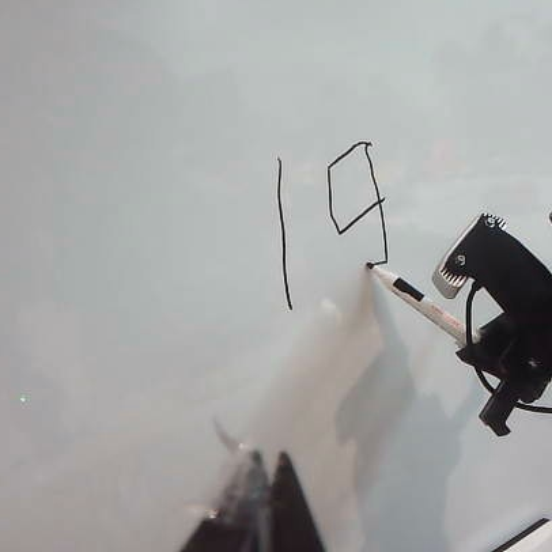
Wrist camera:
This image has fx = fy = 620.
- Is the whiteboard at pixel column 83, row 171 on the gripper's right or left side?
- Left, as far as I can tell.
- Tell me how far into the scene the whiteboard at pixel column 83, row 171 sits, measured from the camera. (in centimeters)
- Maybe 44.1 centimetres.
